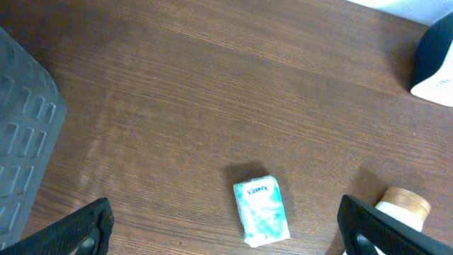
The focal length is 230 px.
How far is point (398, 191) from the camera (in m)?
0.312
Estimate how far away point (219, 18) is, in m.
0.353
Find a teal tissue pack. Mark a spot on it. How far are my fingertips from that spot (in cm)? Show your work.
Where the fingertips would meet: at (225, 209), depth ≈ 9.5 cm
Teal tissue pack: at (257, 192), depth ≈ 28.0 cm
Ahead = object depth − fingertip depth = 28.0 − 9.5 = 18.5 cm
Right of the fingertips ≈ 3.7 cm
Down from the fingertips ≈ 4.4 cm
Distance = √(ahead² + right² + down²) = √(18.5² + 3.7² + 4.4²) = 19.4 cm
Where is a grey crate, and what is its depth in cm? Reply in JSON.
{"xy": [32, 102], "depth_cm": 21.3}
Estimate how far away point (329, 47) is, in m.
0.367
